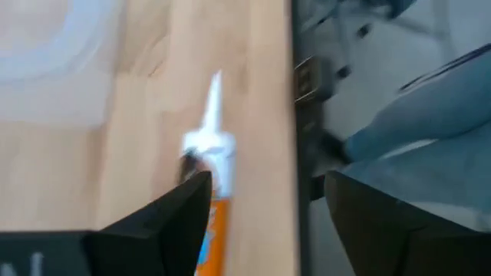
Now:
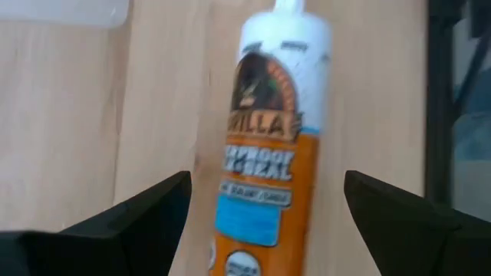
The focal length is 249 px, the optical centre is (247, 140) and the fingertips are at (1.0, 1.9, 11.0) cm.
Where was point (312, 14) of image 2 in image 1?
[225, 131]
